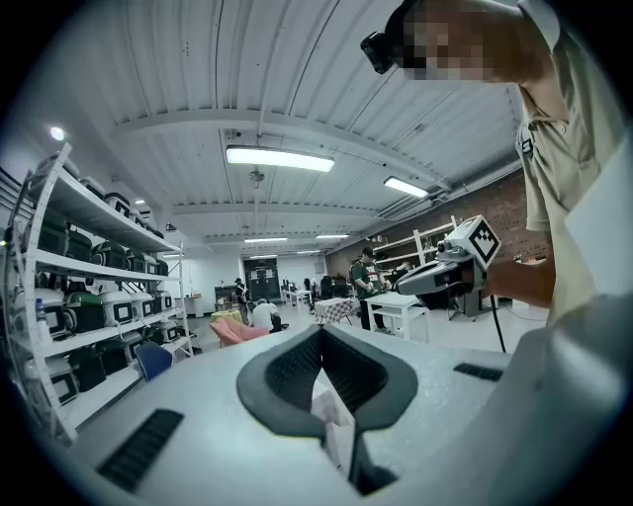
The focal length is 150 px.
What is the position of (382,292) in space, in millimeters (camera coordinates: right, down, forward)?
(1180, 751, 2557)

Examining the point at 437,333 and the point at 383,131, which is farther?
the point at 437,333

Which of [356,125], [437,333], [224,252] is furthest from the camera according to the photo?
[224,252]

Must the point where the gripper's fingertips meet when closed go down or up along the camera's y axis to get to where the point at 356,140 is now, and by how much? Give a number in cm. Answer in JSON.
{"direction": "up", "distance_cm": 139.5}

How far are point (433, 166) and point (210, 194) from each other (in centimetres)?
422.9

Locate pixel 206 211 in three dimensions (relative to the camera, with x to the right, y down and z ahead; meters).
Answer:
(-2.192, -0.771, 2.501)

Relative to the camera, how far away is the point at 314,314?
15.568ft

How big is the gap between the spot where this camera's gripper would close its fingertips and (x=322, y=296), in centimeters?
547.5

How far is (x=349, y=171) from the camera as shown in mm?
2373

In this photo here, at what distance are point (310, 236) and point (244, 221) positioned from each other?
7.338ft

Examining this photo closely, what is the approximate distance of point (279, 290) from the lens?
537.3 centimetres

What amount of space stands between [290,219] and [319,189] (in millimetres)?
1551

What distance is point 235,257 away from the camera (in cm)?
524.3

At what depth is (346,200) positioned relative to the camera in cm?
343.4

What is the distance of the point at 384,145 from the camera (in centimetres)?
178.3

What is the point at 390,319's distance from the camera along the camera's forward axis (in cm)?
313.1

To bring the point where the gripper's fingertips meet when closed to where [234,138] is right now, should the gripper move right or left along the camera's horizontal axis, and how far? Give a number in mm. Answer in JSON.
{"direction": "left", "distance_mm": 977}

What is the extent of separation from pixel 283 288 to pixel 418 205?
5.034 meters

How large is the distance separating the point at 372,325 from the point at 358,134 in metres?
2.836

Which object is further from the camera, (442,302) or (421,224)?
(421,224)

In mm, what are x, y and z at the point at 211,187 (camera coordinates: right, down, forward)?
(-1822, -1096, 2134)

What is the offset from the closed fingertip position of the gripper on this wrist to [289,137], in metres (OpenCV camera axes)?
(-0.351, -1.427, 1.432)

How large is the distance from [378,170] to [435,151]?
1064 millimetres

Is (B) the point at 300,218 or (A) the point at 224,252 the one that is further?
(A) the point at 224,252

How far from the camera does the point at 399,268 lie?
12.661 feet

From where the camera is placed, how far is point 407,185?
221.9 cm

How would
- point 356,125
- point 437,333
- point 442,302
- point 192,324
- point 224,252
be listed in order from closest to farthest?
point 442,302, point 356,125, point 437,333, point 192,324, point 224,252
